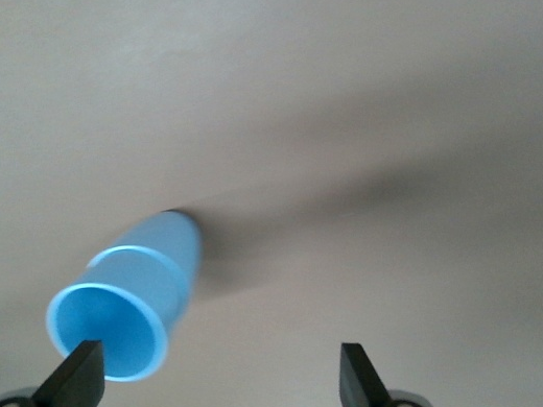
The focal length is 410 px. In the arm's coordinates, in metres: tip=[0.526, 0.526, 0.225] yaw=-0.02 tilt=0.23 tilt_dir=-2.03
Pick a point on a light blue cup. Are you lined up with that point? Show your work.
Light blue cup: pixel (95, 306)
Spot straight below the gripper: (261, 193)
Gap right in the image ≈ -0.111 m
Gap up in the image ≈ -0.048 m
Image right, in the arm's axes = (cos(yaw), sin(yaw)) = (cos(-0.02), sin(-0.02)) = (1.000, -0.020)
Image up, in the arm's axes = (-sin(yaw), cos(yaw)) = (0.020, 1.000)
Move = gap right × image right + gap up × image up = -0.111 × (1.000, -0.020) + (-0.048) × (0.020, 1.000) = (-0.112, -0.046) m
Target = tip + move = (0.526, 0.526) + (-0.112, -0.046) = (0.414, 0.480) m
Length of the move = √((-0.112)² + (-0.046)²) = 0.121 m
Lined up (within 0.02 m)? 0.121 ≥ 0.02, so no
